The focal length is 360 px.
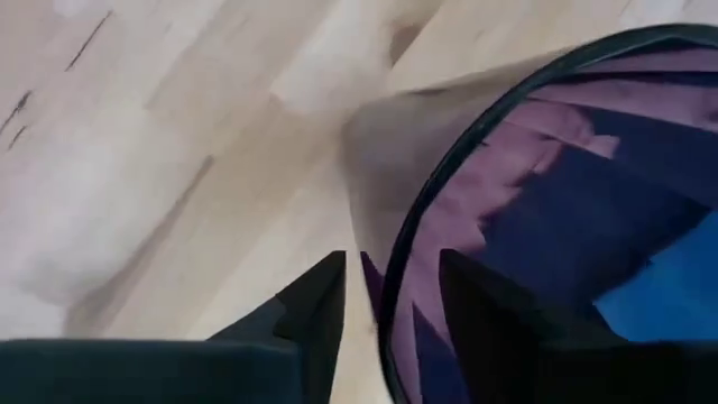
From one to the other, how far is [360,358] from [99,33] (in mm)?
229

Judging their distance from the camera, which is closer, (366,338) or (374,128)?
(374,128)

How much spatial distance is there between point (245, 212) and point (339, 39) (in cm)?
10.8

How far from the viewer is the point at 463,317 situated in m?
0.087

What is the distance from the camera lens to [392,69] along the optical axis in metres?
0.208

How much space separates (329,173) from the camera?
0.687 feet

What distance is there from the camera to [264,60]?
0.190 m

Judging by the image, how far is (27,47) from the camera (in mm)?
164

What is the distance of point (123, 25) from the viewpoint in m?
0.171

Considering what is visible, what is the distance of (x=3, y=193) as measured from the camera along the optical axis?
17.1cm

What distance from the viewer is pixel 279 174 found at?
20.2 centimetres

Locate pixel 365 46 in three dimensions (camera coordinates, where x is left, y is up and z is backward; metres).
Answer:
(-0.002, 0.088, -0.202)

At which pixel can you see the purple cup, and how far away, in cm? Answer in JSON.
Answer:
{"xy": [539, 213], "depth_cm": 24.4}

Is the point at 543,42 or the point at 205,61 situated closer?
the point at 205,61

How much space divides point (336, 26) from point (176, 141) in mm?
104

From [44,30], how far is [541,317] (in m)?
0.226

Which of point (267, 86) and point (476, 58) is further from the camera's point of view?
point (476, 58)

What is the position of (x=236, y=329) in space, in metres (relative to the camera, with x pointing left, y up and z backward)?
(0.021, -0.021, -0.061)
